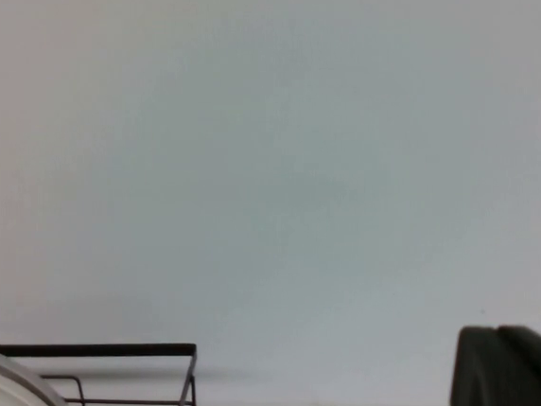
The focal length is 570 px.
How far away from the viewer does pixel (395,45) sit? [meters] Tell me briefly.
0.455 m or so.
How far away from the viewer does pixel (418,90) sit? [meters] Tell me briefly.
0.468 m or so.
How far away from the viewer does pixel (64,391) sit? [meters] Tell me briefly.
0.563 m or so.
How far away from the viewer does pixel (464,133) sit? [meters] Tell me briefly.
0.481 m or so.
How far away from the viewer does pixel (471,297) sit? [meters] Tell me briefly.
0.538 m or so.
